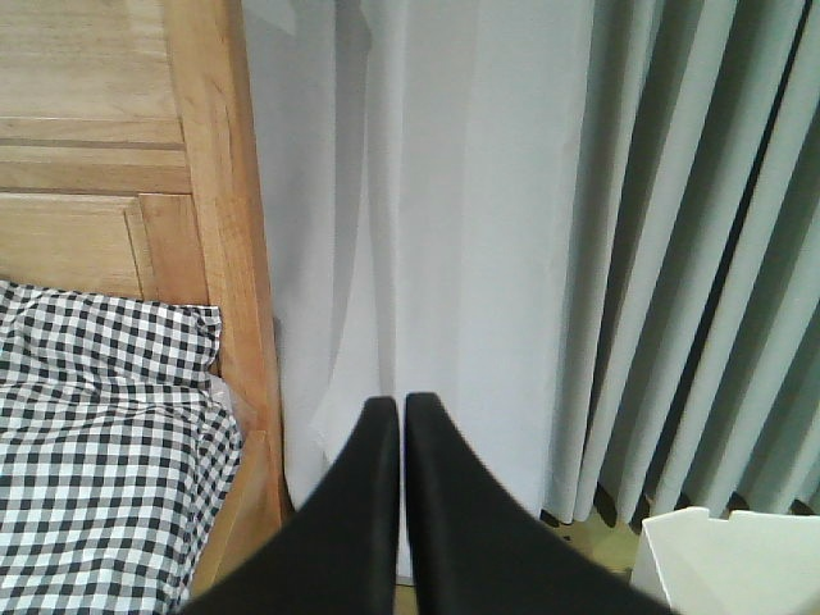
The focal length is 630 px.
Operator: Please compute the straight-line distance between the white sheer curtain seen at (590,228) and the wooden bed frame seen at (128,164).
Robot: 62.4 centimetres
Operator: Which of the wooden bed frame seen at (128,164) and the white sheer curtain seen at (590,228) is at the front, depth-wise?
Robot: the wooden bed frame
